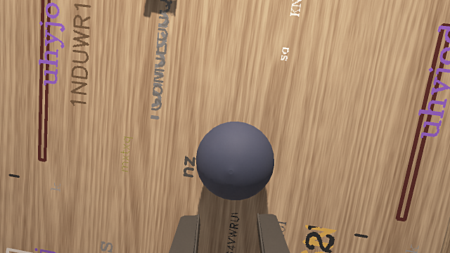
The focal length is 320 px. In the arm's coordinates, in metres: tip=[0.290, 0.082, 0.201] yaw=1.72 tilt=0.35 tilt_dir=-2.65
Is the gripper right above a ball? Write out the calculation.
Ball: at (235, 160)
Going straight down, the gripper lands at: (246, 149)
Error right in the image ≈ -0.008 m
Error up in the image ≈ -0.008 m
Image right, in the arm's axes = (cos(yaw), sin(yaw)) = (cos(1.72), sin(1.72)) = (-0.149, 0.989)
Image up, in the arm's axes = (-sin(yaw), cos(yaw)) = (-0.989, -0.149)
Move = error right × image right + error up × image up = -0.008 × (-0.149, 0.989) + (-0.008) × (-0.989, -0.149) = (0.009, -0.007) m
Target = tip + move = (0.290, 0.082) + (0.009, -0.007) = (0.299, 0.075) m
Distance to move = √(0.009² + (-0.007)²) = 0.011 m
Lined up (within 0.02 m)? 0.011 < 0.02, so yes
